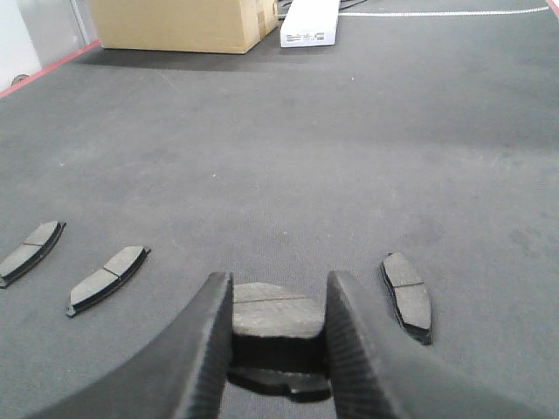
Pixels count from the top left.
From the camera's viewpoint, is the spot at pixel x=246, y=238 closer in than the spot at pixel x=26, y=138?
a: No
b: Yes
b
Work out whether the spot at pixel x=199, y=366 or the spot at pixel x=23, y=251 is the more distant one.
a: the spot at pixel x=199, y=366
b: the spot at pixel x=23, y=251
b
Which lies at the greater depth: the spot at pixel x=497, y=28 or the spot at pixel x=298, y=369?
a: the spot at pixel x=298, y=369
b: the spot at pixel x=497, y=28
b
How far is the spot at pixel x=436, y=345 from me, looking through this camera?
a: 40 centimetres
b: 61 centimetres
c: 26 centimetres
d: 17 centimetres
a
